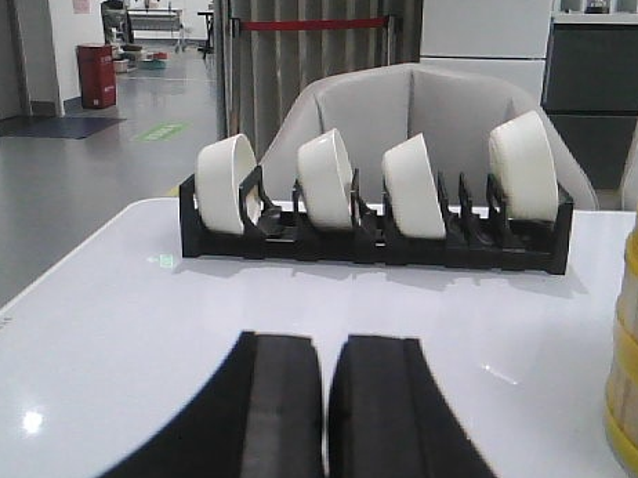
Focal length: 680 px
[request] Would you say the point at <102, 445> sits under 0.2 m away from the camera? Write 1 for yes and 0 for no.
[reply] 0
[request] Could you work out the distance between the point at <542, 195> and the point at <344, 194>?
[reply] Approx. 0.198 m.
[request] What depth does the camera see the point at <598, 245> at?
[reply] Approx. 0.768 m.
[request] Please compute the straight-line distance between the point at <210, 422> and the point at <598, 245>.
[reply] Approx. 0.757 m.
